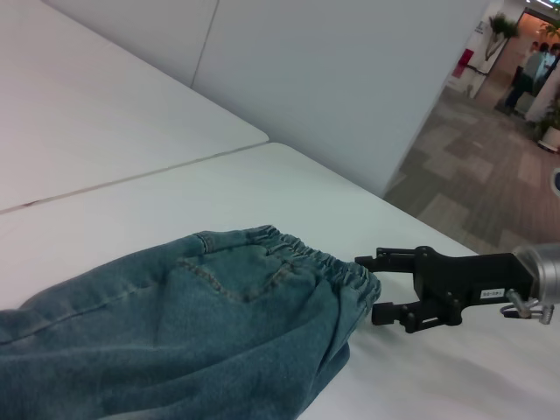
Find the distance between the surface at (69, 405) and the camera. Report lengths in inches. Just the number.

11.9

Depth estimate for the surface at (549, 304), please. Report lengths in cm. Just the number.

44.1

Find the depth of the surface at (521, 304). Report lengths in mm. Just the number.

445

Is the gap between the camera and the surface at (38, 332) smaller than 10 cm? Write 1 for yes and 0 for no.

0

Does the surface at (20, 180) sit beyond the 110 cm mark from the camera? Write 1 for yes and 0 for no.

0

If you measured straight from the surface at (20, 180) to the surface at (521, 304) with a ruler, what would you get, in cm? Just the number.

44.9

